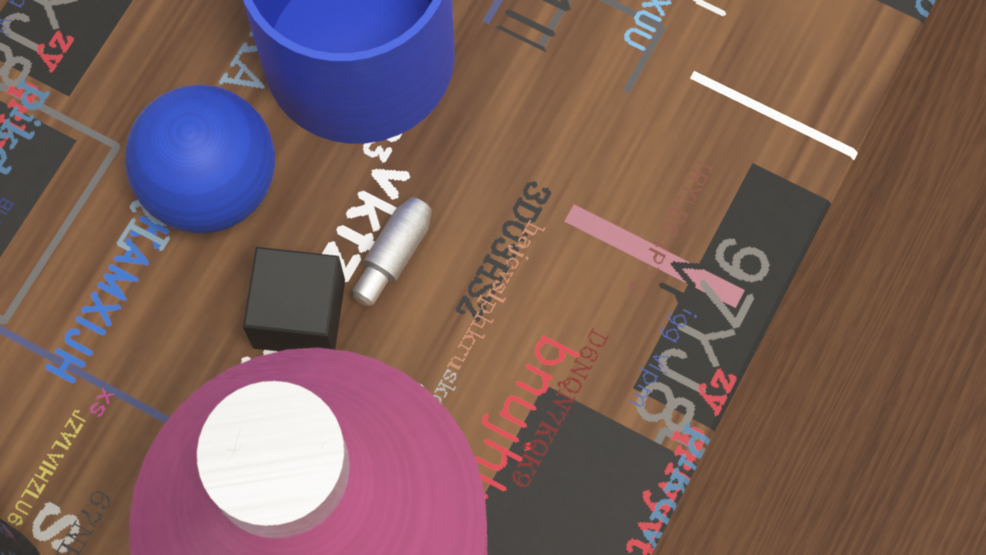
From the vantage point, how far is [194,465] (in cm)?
40.9

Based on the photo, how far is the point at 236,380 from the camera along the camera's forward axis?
440 mm

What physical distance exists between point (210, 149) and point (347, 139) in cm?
7.2

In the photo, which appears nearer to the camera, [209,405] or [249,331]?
[209,405]

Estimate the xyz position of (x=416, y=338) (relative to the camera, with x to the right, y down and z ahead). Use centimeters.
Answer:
(-3.0, 2.3, 70.2)

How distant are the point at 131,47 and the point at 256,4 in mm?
74

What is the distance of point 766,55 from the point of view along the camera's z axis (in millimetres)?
738

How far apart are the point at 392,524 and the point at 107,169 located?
0.355 metres

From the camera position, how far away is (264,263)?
0.678 meters

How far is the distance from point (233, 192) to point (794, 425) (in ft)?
3.011

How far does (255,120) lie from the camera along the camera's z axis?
68.3 centimetres

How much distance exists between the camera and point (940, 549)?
4.849 feet

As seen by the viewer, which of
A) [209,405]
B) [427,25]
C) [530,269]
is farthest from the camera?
[530,269]

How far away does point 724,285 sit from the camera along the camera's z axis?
70.8 cm

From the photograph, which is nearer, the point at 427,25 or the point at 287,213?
the point at 427,25

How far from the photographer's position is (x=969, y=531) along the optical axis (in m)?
1.482

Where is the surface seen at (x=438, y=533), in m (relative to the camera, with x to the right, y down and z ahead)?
(-0.013, 0.060, 0.425)
